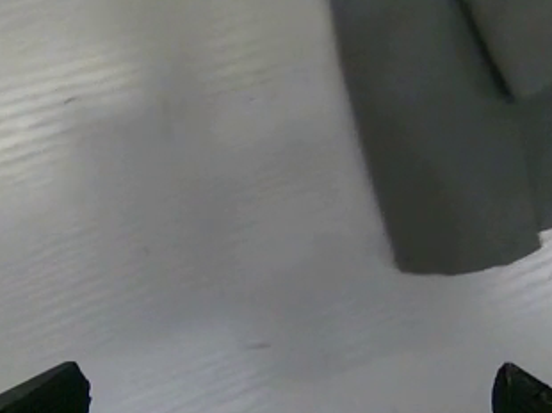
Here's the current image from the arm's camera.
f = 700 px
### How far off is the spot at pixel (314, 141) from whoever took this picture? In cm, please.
It's roughly 26.3 cm from the lens.

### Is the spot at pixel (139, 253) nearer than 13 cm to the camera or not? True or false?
False

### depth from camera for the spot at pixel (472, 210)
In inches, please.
Somewhere near 10.3 in.

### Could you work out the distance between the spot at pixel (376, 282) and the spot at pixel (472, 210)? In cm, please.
They're about 4.7 cm apart.

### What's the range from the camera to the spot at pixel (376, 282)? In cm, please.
Around 27.7 cm.

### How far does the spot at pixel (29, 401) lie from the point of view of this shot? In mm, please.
Estimated at 119 mm.

